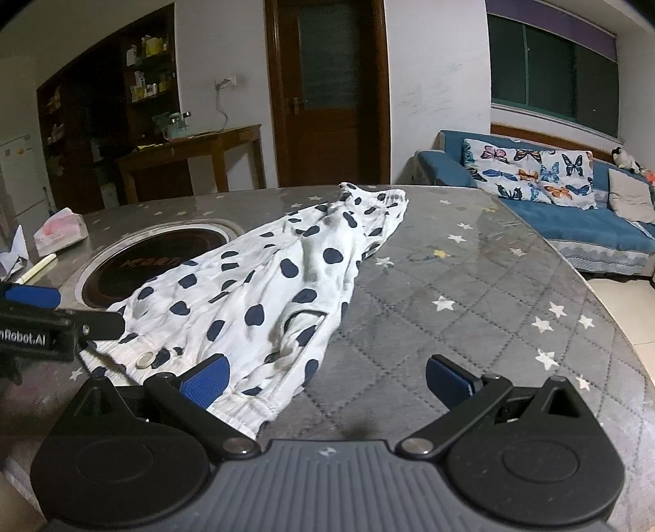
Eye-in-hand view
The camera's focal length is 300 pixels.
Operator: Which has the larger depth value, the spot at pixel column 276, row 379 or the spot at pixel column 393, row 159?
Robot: the spot at pixel column 393, row 159
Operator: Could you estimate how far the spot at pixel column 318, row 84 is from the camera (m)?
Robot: about 2.05 m
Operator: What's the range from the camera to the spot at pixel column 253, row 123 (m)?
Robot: about 2.08 m
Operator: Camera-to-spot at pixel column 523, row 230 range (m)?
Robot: about 0.37 m
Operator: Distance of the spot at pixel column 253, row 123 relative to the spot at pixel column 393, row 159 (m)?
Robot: about 1.11 m
